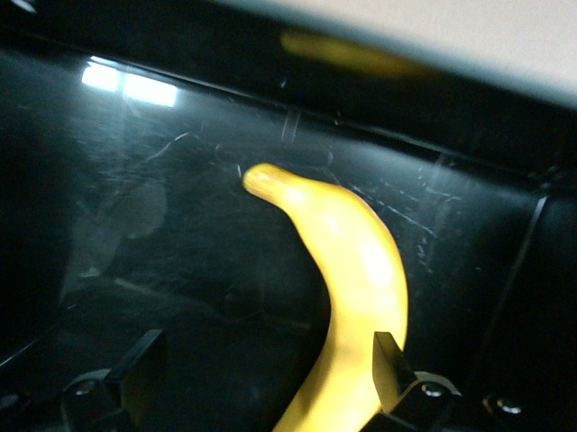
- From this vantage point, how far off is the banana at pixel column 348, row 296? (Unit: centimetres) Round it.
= 16
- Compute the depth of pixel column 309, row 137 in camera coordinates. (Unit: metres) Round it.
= 0.18
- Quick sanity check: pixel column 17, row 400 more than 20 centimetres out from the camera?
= No.
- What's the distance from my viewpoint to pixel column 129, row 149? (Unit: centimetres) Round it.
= 18
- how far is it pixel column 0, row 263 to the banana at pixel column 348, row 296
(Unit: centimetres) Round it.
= 19
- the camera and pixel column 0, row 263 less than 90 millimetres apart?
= No.
